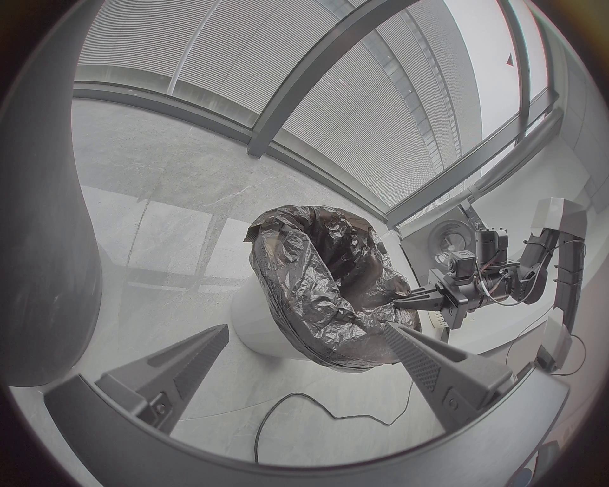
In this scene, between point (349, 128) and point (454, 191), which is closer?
point (349, 128)

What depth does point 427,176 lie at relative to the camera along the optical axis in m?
1.172

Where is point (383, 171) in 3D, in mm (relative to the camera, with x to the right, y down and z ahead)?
(568, -538, 1065)

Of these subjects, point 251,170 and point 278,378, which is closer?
point 278,378

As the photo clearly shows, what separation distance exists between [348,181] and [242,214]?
35.03 inches

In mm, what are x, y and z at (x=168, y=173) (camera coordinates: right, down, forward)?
(-382, -196, 345)

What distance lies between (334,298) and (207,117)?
32.05 inches

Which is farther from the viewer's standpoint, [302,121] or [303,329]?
[302,121]

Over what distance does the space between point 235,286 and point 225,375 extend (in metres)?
0.187

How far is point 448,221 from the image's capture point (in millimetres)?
1183

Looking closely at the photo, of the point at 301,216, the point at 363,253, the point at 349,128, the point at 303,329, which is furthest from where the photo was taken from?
the point at 349,128

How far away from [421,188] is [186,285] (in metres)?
1.765

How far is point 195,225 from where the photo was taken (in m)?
0.345

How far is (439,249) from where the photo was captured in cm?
122.6

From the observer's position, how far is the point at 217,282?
0.321m

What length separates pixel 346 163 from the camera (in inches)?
37.83

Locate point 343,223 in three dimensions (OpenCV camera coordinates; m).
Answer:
(0.062, -0.035, 0.264)

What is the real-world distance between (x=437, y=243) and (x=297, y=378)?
1.563 m

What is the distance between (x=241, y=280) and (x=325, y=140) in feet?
2.708

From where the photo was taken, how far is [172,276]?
262 mm

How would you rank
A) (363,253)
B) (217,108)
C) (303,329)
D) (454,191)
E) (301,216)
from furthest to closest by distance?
1. (454,191)
2. (217,108)
3. (363,253)
4. (301,216)
5. (303,329)

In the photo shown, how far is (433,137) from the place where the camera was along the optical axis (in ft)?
2.715

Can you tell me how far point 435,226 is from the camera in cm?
127.0
